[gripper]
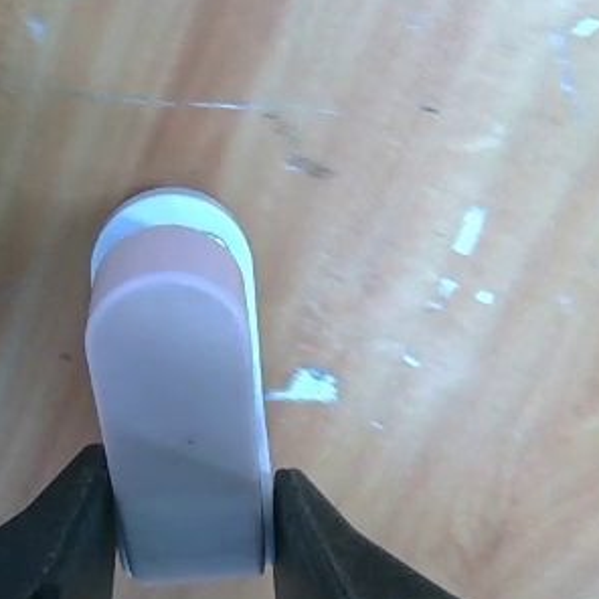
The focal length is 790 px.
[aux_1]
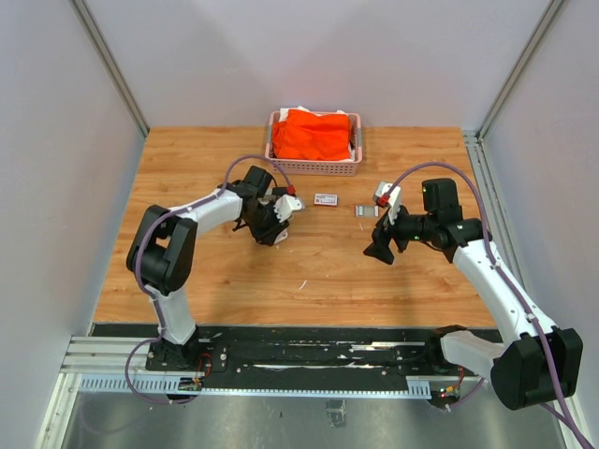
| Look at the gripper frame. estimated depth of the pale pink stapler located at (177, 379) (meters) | 0.104 |
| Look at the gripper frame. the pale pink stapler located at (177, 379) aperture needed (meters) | 0.022 |
